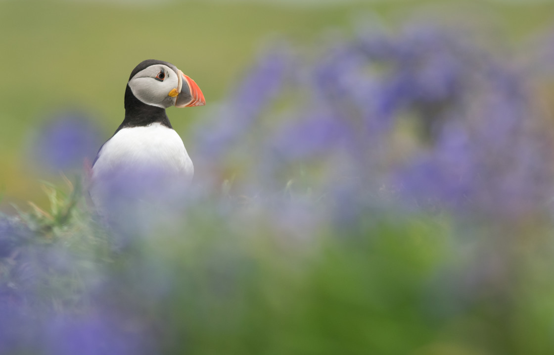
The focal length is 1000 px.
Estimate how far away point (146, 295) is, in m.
0.705
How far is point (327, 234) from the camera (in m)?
0.732
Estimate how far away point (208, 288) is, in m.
0.697
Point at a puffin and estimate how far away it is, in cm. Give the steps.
Location: (147, 138)
Endpoints: (100, 209), (174, 66)
Size in pixels = √((174 − 100)² + (209 − 66)²) = 161 px
Physical size ≈ 16.5 cm
Distance = focal length × physical size / size in pixels = 1000 × 16.5 / 161 = 102.5 cm
